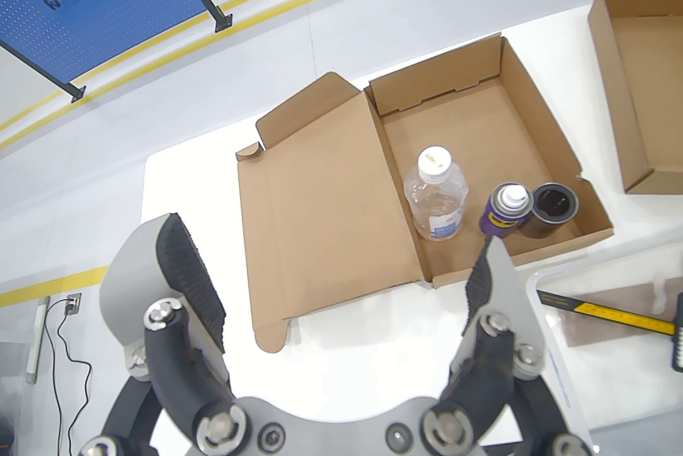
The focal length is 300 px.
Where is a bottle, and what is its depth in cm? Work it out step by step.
Location: (435, 188)
Endpoints: (409, 202), (466, 184)
Size in the image = sqrt((466 - 409)^2 + (202 - 184)^2) = 60 px
Physical size ≈ 6.1 cm
Depth = focal length * physical size / size in the image = 300 * 6.1 / 60 = 30.5 cm
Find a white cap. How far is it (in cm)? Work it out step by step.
Location: (435, 162)
Endpoints: (434, 146), (434, 184)
Size in the image = 184 - 146 = 38 px
Physical size ≈ 3.5 cm
Depth = focal length * physical size / size in the image = 300 * 3.5 / 38 = 27.6 cm
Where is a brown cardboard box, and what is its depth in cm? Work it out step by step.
Location: (326, 217)
Endpoints: (243, 232), (558, 125)
Size in the image = sqrt((558 - 243)^2 + (232 - 125)^2) = 333 px
Physical size ≈ 48.9 cm
Depth = focal length * physical size / size in the image = 300 * 48.9 / 333 = 44.1 cm
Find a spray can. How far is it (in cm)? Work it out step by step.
Location: (510, 202)
Endpoints: (488, 202), (525, 219)
Size in the image = sqrt((525 - 488)^2 + (219 - 202)^2) = 41 px
Physical size ≈ 4.3 cm
Depth = focal length * physical size / size in the image = 300 * 4.3 / 41 = 31.5 cm
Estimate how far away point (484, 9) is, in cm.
150.3
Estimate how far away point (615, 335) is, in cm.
34.2
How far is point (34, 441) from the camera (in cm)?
143.5
